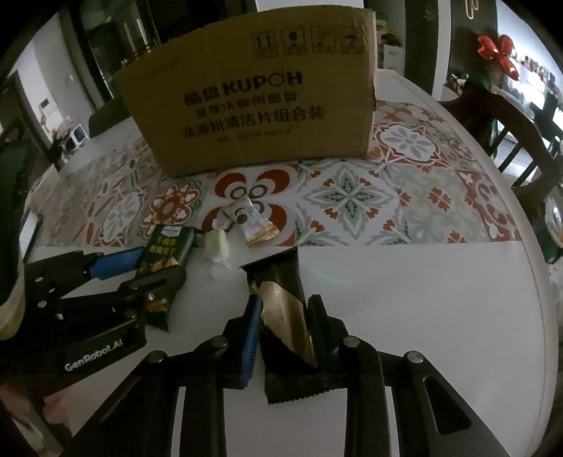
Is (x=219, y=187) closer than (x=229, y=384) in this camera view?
No

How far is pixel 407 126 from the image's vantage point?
0.774ft

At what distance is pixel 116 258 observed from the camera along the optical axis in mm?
133

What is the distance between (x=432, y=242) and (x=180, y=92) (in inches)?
9.61

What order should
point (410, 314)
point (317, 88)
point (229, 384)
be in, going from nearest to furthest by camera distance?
point (229, 384) → point (410, 314) → point (317, 88)

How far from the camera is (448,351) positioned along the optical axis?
0.10 meters

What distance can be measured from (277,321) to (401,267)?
93 millimetres

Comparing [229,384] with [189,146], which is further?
[189,146]

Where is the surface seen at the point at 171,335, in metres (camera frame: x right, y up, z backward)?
(-0.083, -0.069, -0.133)

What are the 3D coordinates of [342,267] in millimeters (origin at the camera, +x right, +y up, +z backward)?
(40, -18, -145)

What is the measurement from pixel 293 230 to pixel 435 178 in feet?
0.53

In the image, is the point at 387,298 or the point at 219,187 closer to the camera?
the point at 387,298

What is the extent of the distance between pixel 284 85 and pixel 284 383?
0.673ft

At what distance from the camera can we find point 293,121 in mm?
169

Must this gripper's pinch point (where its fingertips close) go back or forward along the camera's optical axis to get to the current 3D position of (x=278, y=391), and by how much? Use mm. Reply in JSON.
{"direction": "back", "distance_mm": 30}

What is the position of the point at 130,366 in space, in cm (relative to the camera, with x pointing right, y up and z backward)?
(-12.5, -10.0, -11.9)

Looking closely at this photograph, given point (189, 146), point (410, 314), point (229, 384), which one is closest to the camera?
point (229, 384)

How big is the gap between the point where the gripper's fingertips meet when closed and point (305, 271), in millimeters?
28

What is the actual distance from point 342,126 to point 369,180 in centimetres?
5.6

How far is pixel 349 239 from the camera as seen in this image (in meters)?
0.16

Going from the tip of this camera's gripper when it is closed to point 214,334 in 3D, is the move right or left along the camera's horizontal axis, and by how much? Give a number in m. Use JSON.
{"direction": "left", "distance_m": 0.048}

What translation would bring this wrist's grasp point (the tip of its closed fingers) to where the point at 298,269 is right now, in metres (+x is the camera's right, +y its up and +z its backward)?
(0.007, 0.019, -0.007)

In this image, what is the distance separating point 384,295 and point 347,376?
79mm

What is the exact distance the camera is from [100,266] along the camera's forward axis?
0.12 meters

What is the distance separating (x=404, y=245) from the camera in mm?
146

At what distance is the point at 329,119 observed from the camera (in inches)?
6.50

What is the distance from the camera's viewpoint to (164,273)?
0.416 feet
